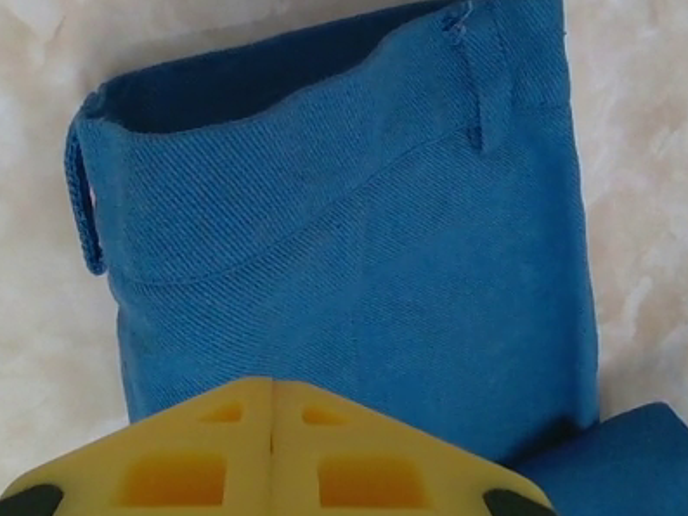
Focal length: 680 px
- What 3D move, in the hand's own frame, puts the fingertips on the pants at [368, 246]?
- right 29 mm; down 43 mm; forward 109 mm
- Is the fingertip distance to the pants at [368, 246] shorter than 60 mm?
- no
